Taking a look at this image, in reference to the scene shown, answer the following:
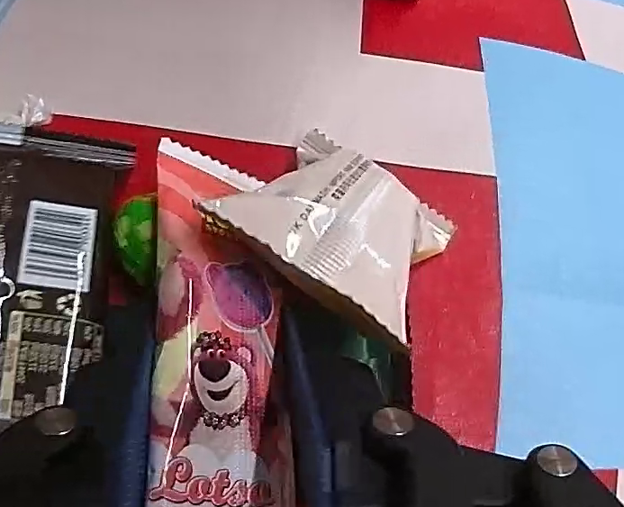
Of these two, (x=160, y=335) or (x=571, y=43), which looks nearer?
(x=160, y=335)

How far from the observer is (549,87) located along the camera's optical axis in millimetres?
191

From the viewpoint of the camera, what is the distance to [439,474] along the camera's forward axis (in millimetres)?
76

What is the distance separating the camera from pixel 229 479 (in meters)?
0.10

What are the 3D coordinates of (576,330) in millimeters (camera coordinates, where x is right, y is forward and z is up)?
(78, 149, -25)

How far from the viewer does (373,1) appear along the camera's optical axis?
8.00 inches

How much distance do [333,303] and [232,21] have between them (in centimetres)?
13.0

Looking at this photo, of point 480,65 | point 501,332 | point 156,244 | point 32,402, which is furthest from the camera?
point 480,65

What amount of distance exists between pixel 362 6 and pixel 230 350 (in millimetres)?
151

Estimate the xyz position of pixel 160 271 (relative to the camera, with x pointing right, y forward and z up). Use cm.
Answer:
(-3.1, 11.3, -0.4)

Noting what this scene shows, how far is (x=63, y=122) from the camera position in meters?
0.17

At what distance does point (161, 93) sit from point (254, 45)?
0.127 feet

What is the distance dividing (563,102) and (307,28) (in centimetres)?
10.1

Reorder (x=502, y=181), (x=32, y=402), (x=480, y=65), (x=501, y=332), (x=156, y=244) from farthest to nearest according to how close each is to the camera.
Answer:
1. (x=480, y=65)
2. (x=502, y=181)
3. (x=501, y=332)
4. (x=156, y=244)
5. (x=32, y=402)

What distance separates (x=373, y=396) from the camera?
0.10 m

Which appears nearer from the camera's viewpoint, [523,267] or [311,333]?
[311,333]

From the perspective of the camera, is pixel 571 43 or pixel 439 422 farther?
pixel 571 43

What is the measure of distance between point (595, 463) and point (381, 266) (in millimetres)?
88

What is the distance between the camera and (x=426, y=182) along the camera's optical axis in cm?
16.7

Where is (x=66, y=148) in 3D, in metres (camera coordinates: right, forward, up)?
(-0.067, 0.140, 0.028)

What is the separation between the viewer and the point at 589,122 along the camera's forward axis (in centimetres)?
18.5

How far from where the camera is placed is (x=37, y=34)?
18.2 centimetres
